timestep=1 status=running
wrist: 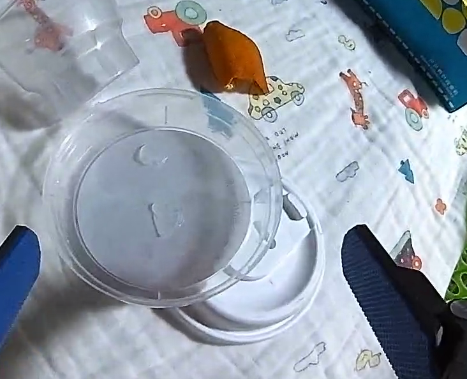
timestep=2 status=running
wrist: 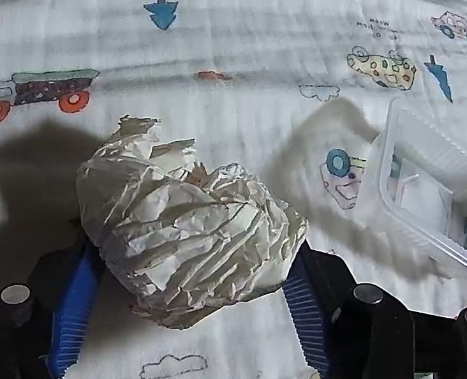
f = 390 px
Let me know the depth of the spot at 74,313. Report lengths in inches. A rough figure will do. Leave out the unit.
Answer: 3
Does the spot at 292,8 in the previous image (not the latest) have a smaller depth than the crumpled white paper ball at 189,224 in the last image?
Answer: no
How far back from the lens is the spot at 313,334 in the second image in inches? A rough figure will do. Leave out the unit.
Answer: 3
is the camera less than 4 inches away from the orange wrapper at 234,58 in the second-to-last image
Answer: no
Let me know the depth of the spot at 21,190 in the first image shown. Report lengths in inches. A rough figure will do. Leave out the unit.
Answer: 6
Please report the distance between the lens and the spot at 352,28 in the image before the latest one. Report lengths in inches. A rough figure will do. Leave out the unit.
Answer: 12
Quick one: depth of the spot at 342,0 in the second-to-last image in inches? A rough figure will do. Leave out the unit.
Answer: 13
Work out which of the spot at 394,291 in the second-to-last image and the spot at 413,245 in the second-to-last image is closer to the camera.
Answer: spot at 394,291 in the second-to-last image
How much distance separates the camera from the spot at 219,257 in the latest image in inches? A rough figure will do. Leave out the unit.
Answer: 4
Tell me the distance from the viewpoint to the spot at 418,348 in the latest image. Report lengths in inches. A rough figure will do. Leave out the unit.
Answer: 3
